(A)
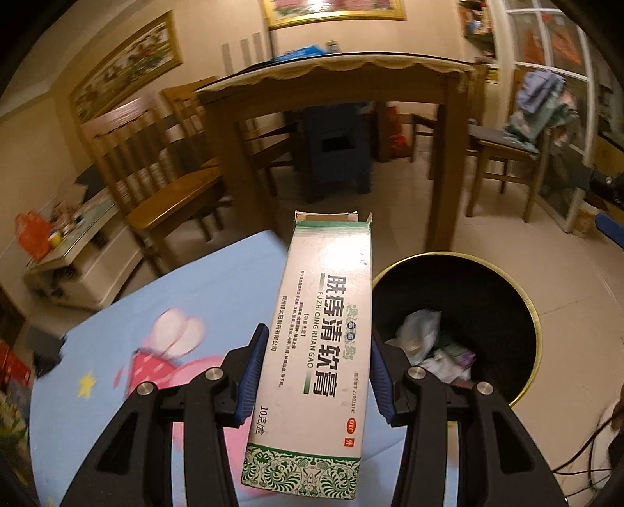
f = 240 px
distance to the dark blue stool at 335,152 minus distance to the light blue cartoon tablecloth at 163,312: 93.6 cm
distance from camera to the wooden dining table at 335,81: 49.5 cm
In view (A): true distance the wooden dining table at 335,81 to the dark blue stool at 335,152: 72.9 cm
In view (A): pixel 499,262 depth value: 81.1 cm
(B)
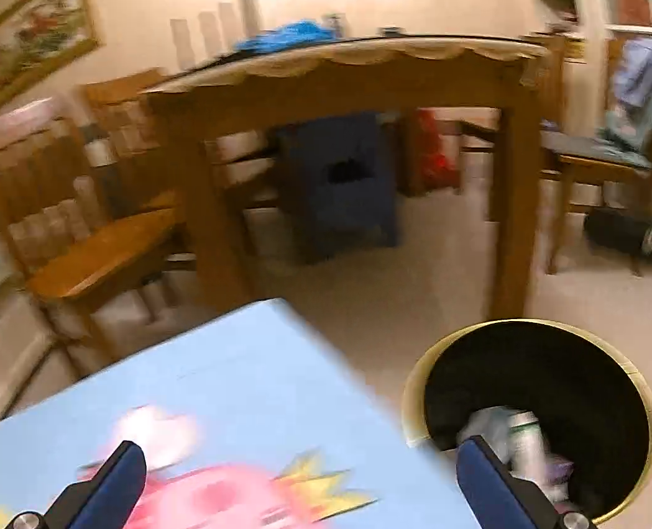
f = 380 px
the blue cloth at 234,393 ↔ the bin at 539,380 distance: 34.2 cm
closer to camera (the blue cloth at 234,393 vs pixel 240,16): the blue cloth at 234,393
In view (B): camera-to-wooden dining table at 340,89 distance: 68.3 cm
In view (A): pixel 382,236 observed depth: 107.0 cm
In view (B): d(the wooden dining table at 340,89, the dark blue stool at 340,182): 72.8 cm
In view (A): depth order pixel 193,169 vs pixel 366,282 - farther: pixel 193,169
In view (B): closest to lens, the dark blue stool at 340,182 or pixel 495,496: pixel 495,496
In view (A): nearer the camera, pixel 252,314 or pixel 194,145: pixel 252,314
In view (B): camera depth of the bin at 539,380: 38.4 cm
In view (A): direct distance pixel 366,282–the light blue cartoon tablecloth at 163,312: 27.7 cm
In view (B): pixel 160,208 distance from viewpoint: 107.8 cm
